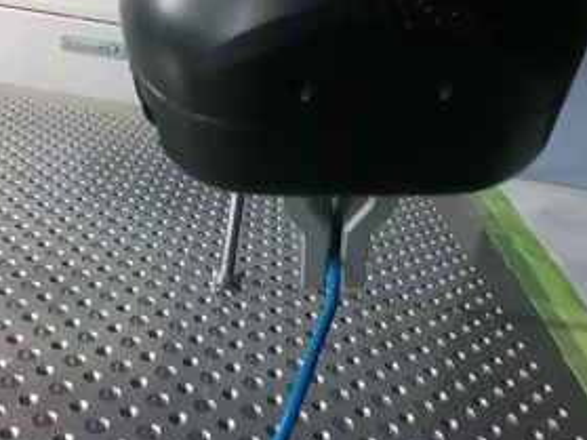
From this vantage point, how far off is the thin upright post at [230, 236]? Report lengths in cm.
I'd say 36.4 centimetres.

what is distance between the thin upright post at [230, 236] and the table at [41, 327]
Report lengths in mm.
Around 113 millimetres, point to point.

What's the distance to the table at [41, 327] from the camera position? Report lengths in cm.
Approximately 30.1 centimetres.

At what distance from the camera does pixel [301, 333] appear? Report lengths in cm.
Its depth is about 33.4 centimetres.

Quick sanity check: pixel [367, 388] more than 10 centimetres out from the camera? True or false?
True

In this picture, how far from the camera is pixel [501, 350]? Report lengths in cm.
35.7 centimetres or so.

